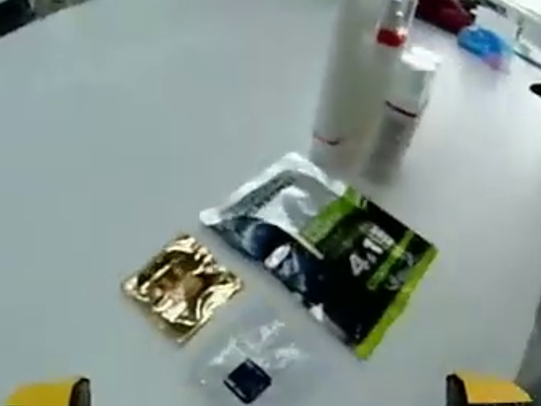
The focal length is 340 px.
the white table near (18, 161) range from camera:
29.1 centimeters
depth of pixel (134, 207):
26.2 centimeters
the flat shiny packets near (330, 250) z distance from camera:
24.6 centimeters
distance between the white table near (18, 161) and the flat shiny packets near (330, 250):
32.7 centimeters
pixel (280, 149) or the tall white bottles near (364, 73) farther away:
pixel (280, 149)
direct distance pixel (134, 207)–the tall white bottles near (364, 73):
21.2 centimeters
measured distance pixel (253, 121) to pixel (74, 208):
19.8 centimeters
camera-to-pixel (424, 352) distance:
20.0 centimeters
